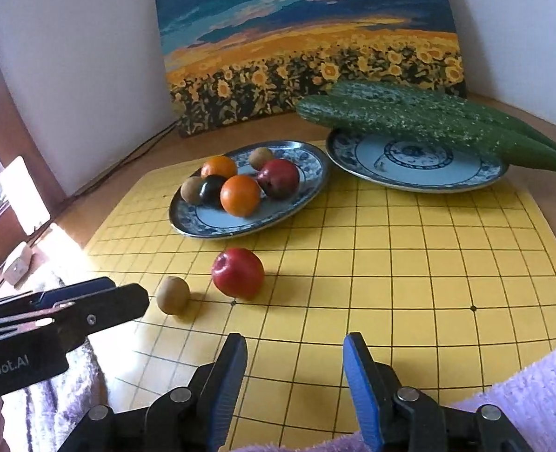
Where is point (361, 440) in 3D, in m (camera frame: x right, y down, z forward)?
(0.032, 0.081, 0.084)

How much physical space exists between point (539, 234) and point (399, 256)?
0.116m

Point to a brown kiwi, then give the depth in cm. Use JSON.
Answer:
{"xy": [173, 295], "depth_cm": 16.6}

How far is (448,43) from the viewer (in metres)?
0.324

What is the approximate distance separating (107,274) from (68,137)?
1.394 ft

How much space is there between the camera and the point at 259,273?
16.2 centimetres

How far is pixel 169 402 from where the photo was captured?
0.215 ft

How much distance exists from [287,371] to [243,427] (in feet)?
0.120

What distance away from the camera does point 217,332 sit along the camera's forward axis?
15.8 cm

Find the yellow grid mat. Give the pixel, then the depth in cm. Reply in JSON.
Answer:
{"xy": [412, 271], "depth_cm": 15.4}

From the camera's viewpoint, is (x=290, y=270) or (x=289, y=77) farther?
(x=289, y=77)

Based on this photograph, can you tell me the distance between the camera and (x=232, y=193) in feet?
0.697

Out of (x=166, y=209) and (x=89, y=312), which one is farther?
(x=166, y=209)

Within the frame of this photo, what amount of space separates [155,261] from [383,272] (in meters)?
0.178

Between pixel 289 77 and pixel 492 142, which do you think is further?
pixel 289 77

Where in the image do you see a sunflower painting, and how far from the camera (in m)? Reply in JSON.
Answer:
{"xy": [310, 33], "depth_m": 0.373}

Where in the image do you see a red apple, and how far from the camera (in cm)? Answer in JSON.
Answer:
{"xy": [238, 273], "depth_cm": 15.5}

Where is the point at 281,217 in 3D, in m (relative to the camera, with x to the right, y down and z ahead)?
(0.003, -0.006, 0.197)

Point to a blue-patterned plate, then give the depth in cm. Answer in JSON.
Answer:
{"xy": [189, 226], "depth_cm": 23.0}

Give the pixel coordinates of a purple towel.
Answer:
[552,420]

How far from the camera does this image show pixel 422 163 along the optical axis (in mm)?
227

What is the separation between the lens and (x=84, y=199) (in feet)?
1.439

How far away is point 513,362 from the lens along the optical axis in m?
0.093
